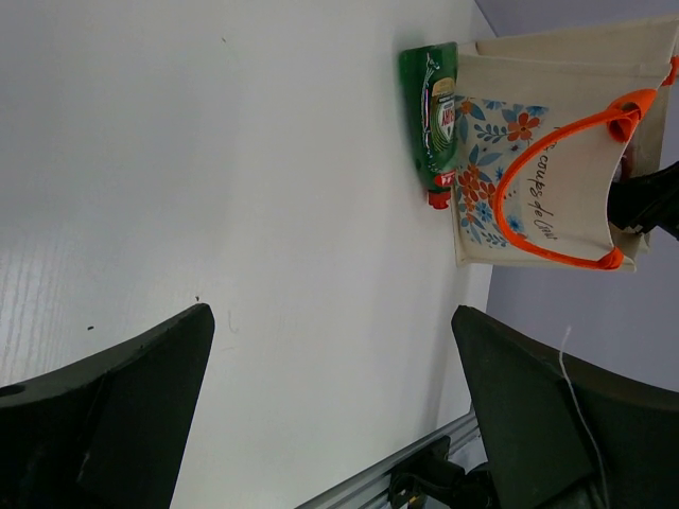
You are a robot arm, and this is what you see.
How much left-right adjustment before the fingers are lined up with the red cap? Measure in m. Round it. Use signs: + is left. Answer: -0.13
Distance, please: fingertips to the green bottle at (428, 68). Measure in m. Round it. Answer: 0.41
I need the approach-axis distance from the fingertips to the red cap. Measure in m. Round it. Answer: 0.34
